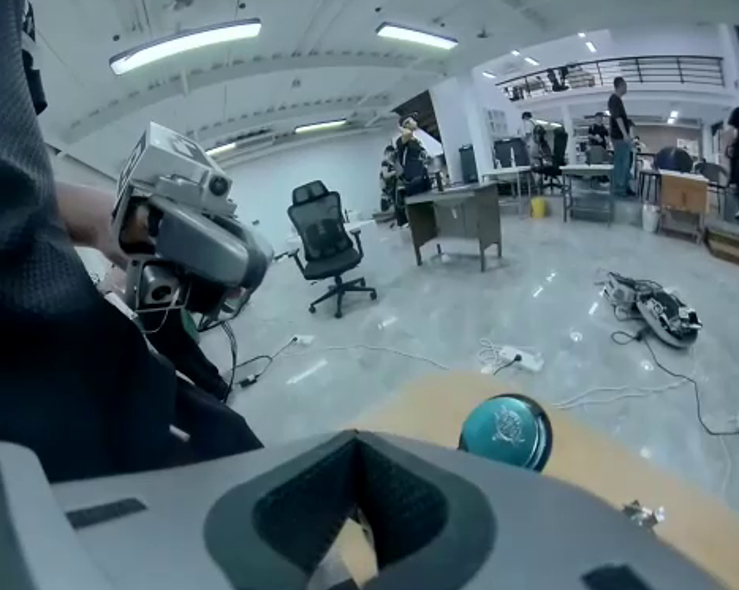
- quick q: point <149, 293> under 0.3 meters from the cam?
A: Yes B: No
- A
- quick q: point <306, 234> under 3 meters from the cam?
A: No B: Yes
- B
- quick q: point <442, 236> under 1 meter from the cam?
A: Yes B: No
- B
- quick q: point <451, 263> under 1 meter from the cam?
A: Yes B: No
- B
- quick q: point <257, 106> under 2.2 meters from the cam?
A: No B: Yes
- A
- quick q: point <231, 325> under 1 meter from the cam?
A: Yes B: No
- B
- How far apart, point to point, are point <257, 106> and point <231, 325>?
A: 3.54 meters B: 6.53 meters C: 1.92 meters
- A
